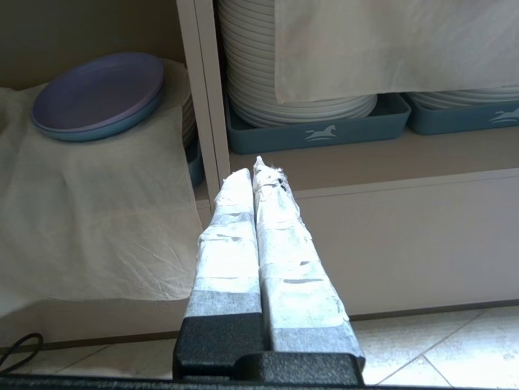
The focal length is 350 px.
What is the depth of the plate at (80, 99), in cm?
47.2
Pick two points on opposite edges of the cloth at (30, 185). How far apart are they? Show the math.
Real span ≈ 32.8 cm
Edge pixels: (19, 91), (44, 299)
Span in the image = √((44 − 19)² + (299 − 91)²) = 209 px
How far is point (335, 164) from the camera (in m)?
0.471
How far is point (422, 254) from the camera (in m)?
0.545
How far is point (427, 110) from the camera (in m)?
0.476
